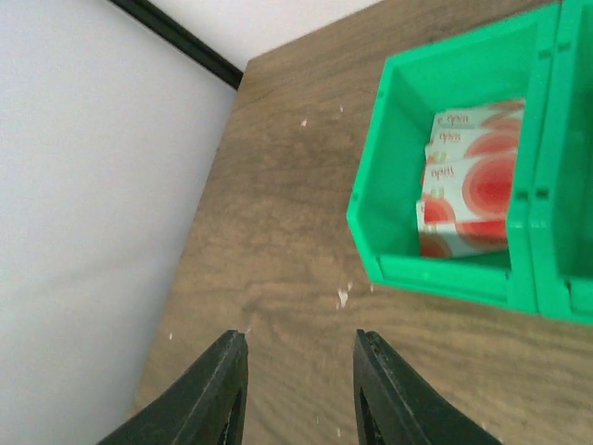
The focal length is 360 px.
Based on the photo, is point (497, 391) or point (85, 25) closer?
point (497, 391)

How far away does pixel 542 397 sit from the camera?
0.725 ft

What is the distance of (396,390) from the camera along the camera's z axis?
6.6cm

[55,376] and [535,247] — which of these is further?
[55,376]

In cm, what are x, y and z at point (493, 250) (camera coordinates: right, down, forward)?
(14.7, 2.1, 26.5)

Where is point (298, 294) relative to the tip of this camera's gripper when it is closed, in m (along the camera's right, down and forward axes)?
(0.003, 0.044, 0.297)

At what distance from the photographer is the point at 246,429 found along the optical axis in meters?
0.380

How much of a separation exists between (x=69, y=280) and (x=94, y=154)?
202 mm

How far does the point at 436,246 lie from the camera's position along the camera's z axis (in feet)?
0.978

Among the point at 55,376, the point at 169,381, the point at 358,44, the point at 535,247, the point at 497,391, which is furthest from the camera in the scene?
the point at 55,376

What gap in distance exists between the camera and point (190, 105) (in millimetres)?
677

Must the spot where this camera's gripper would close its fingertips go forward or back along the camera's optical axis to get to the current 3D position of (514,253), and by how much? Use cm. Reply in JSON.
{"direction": "forward", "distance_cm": 10.4}

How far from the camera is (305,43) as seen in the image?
1.825 feet

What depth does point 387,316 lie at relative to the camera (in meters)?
0.311

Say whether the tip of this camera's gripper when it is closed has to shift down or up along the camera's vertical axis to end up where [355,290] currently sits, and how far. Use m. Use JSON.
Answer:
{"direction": "down", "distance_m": 0.030}

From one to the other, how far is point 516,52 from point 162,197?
56.8 centimetres

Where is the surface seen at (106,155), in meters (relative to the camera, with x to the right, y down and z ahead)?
(-0.307, -0.109, 0.584)

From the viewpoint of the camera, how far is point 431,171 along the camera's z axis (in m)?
0.318

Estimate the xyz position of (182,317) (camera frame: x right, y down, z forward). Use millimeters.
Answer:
(-169, 143, 540)

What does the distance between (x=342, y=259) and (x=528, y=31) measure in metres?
0.233

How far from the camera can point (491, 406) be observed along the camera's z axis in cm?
23.7

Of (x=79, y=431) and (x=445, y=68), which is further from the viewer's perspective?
(x=79, y=431)

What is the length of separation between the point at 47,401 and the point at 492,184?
0.668 meters

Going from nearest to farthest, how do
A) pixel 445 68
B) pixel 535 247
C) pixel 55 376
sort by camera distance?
pixel 535 247
pixel 445 68
pixel 55 376

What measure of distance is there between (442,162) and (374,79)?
0.531 ft

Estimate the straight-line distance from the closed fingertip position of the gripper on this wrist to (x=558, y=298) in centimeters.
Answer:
17.6

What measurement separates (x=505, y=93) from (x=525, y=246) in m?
0.154
